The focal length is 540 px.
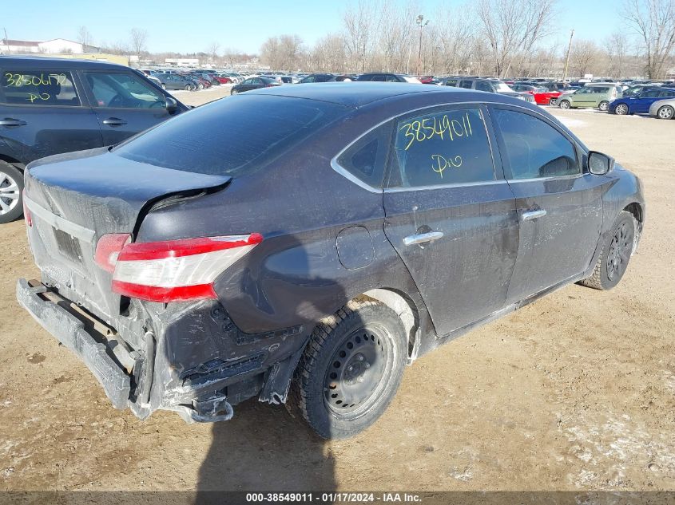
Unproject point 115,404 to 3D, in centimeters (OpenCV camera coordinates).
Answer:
(-94, 64, 230)

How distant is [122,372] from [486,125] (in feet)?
7.99

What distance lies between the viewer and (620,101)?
28156mm

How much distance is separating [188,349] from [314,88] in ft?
6.20

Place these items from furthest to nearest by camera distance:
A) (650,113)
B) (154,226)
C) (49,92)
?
1. (650,113)
2. (49,92)
3. (154,226)

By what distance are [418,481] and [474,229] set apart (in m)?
1.36

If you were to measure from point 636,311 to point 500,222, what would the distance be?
2.20 metres

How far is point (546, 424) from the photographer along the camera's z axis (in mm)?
3094

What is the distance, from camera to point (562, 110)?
30.2m

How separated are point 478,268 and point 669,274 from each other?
343cm

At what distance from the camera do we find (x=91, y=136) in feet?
20.6

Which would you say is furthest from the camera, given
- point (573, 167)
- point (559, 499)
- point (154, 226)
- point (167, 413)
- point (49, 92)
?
point (49, 92)

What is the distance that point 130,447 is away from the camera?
9.16 feet

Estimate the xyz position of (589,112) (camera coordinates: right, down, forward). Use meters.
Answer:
(13.85, -7.72, 29.80)

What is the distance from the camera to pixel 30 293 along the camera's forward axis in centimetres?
294

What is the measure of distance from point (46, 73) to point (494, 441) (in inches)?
244

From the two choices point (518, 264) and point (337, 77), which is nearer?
point (518, 264)

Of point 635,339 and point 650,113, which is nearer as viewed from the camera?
point 635,339

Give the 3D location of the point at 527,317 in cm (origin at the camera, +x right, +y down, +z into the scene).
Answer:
(156, 53, 444)

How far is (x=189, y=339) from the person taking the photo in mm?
2184

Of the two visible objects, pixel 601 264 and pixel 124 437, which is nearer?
pixel 124 437

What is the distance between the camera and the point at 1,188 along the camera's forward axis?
20.1 feet

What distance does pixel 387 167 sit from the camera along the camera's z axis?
275 centimetres
